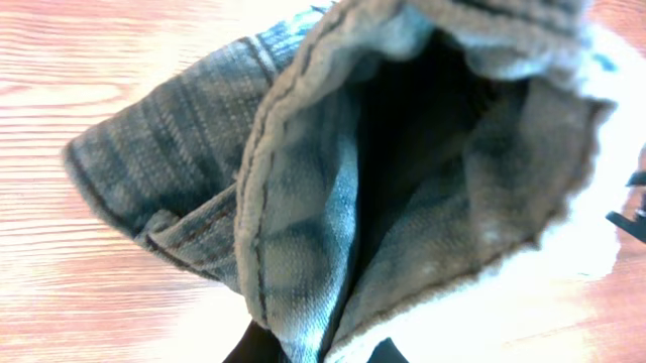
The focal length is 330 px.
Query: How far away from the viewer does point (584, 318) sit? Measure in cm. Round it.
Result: 41
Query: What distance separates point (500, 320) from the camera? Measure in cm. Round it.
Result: 40
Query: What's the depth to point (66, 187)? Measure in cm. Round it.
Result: 30
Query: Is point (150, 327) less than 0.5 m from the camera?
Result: yep
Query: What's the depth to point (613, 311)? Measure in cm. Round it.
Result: 42
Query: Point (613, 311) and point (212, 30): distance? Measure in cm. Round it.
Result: 57
